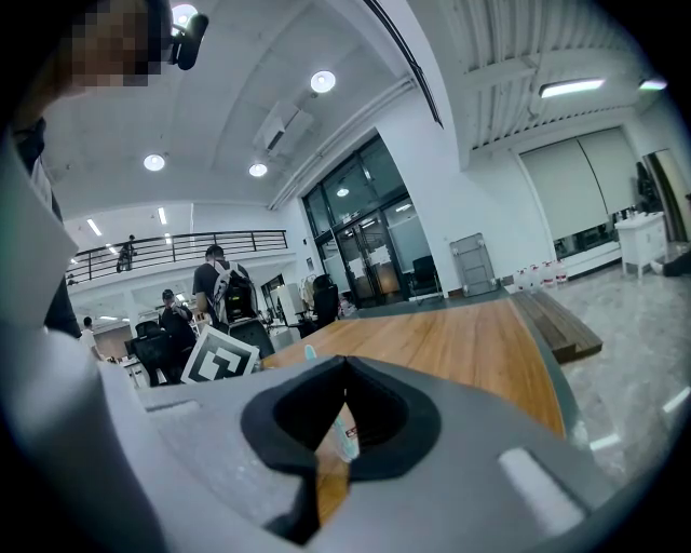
measured depth of the spot at pixel [439, 287] (meters) = 3.36
range to the spot at pixel [198, 234] (meters) = 4.01
the spot at pixel [448, 204] depth value (meters) = 2.83
the spot at pixel [227, 210] depth (meters) = 4.83
